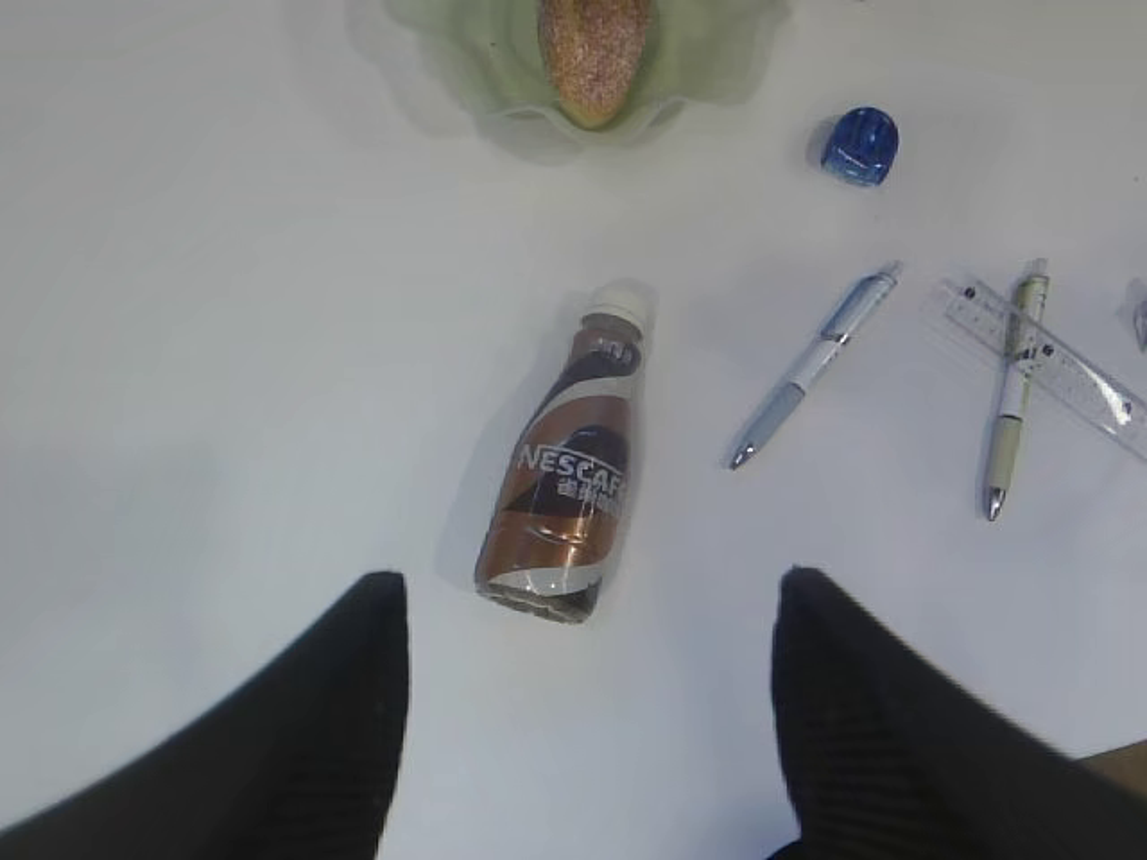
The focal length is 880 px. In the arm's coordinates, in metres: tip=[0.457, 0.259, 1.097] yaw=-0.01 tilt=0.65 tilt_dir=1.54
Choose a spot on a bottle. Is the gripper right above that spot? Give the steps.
Bottle: pixel (551, 545)
Spot straight below the gripper: (566, 648)
Gap right in the picture ≈ -0.007 m
Gap up in the picture ≈ 0.043 m
Picture right, in the arm's axes = (cos(yaw), sin(yaw)) = (cos(-0.01), sin(-0.01)) = (1.000, -0.010)
Picture up, in the arm's axes = (-sin(yaw), cos(yaw)) = (0.010, 1.000)
Move = gap right · picture right + gap up · picture up = -0.007 · (1.000, -0.010) + 0.043 · (0.010, 1.000) = (-0.007, 0.043) m
Target = tip + move = (0.457, 0.259) + (-0.007, 0.043) = (0.450, 0.302) m
Distance to move = √((-0.007)² + 0.043²) = 0.044 m
Lined up (within 0.02 m)? 0.044 ≥ 0.02, so no
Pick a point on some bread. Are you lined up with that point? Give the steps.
Bread: pixel (592, 40)
Spot straight below the gripper: (566, 648)
Gap right in the picture ≈ 0.008 m
Gap up in the picture ≈ 0.305 m
Picture right, in the arm's axes = (cos(yaw), sin(yaw)) = (cos(-0.01), sin(-0.01)) = (1.000, -0.010)
Picture up, in the arm's axes = (-sin(yaw), cos(yaw)) = (0.010, 1.000)
Move = gap right · picture right + gap up · picture up = 0.008 · (1.000, -0.010) + 0.305 · (0.010, 1.000) = (0.011, 0.305) m
Target = tip + move = (0.457, 0.259) + (0.011, 0.305) = (0.468, 0.564) m
Distance to move = √(0.011² + 0.305²) = 0.305 m
Lined up (within 0.02 m)? 0.305 ≥ 0.02, so no
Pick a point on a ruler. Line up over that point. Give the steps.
Ruler: pixel (974, 309)
Spot straight below the gripper: (566, 648)
Gap right in the picture ≈ 0.217 m
Gap up in the picture ≈ 0.180 m
Picture right, in the arm's axes = (cos(yaw), sin(yaw)) = (cos(-0.01), sin(-0.01)) = (1.000, -0.010)
Picture up, in the arm's axes = (-sin(yaw), cos(yaw)) = (0.010, 1.000)
Move = gap right · picture right + gap up · picture up = 0.217 · (1.000, -0.010) + 0.180 · (0.010, 1.000) = (0.219, 0.178) m
Target = tip + move = (0.457, 0.259) + (0.219, 0.178) = (0.676, 0.437) m
Distance to move = √(0.219² + 0.178²) = 0.282 m
Already lined up (within 0.02 m)? 0.282 ≥ 0.02, so no
